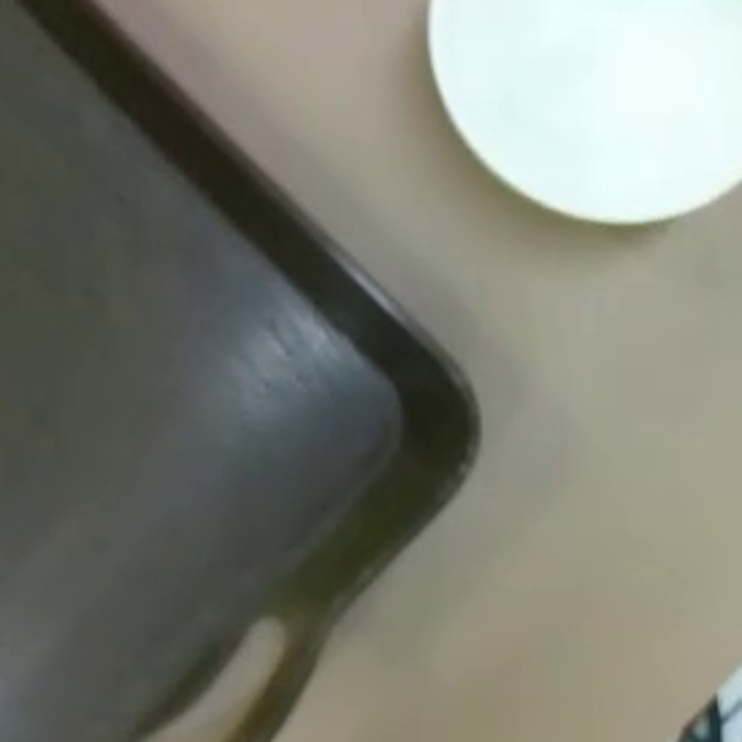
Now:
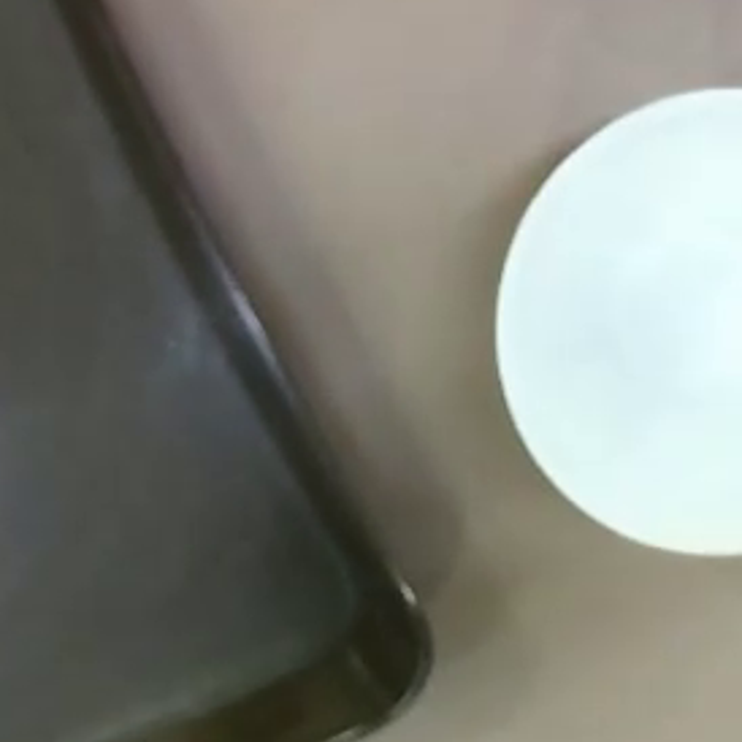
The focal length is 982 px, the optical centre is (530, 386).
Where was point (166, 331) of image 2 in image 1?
[172, 222]
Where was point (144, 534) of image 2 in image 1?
[198, 407]
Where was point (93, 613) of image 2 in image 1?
[169, 500]
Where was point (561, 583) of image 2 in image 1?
[564, 332]
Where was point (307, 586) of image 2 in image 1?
[350, 404]
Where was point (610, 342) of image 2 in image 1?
[527, 75]
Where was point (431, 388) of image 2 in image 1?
[403, 198]
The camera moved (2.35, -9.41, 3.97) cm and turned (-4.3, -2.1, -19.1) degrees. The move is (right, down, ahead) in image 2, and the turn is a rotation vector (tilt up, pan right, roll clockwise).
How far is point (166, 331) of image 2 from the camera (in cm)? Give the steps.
In image 1: (172, 222)
Lens distortion: too large to triangulate
Depth ≈ 26.3 cm
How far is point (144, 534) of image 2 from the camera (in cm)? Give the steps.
In image 1: (198, 407)
Lens distortion: too large to triangulate
Depth ≈ 27.3 cm
